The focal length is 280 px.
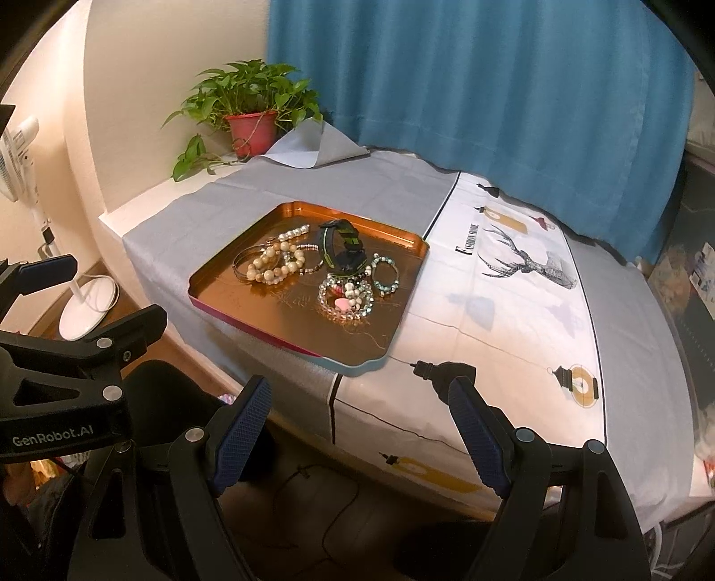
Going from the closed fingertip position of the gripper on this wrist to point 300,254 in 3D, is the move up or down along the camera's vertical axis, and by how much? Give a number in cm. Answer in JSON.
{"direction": "up", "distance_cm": 9.9}

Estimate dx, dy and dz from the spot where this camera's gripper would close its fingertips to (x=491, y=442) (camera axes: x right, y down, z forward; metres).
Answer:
(0.040, 0.006, -0.060)

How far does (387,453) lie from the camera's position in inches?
11.11

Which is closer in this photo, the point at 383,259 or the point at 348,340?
the point at 348,340

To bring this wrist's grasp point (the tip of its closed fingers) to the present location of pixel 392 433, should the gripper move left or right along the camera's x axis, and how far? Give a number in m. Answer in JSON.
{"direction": "right", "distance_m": 0.031}

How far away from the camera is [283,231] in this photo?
0.40m

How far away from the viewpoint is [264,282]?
319 mm

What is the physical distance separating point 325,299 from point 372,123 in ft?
2.01

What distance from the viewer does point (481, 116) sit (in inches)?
21.47

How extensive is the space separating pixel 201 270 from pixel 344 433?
0.27 metres

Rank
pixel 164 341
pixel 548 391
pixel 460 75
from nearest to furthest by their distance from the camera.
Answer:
pixel 548 391, pixel 460 75, pixel 164 341

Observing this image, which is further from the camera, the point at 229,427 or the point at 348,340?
the point at 348,340

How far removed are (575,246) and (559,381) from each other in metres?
0.46

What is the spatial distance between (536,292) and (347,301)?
292 mm

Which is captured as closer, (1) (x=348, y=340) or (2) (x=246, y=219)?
(1) (x=348, y=340)

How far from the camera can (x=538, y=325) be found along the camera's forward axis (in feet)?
1.02

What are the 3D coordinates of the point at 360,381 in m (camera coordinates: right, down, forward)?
(0.002, 0.071, 0.243)

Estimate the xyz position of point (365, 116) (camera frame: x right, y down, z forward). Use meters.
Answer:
(0.021, -0.528, 0.653)

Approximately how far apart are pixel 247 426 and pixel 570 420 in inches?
12.38

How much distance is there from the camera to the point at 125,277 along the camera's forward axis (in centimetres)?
69.8

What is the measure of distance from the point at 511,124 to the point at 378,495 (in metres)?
0.99

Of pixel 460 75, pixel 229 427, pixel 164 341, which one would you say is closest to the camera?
pixel 229 427

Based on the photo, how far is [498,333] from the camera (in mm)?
296

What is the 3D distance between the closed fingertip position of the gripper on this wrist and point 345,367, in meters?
0.11

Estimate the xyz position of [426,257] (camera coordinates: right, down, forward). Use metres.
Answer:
(0.100, -0.065, 0.388)

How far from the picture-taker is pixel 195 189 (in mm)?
527

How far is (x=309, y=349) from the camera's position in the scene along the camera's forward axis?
0.857 feet
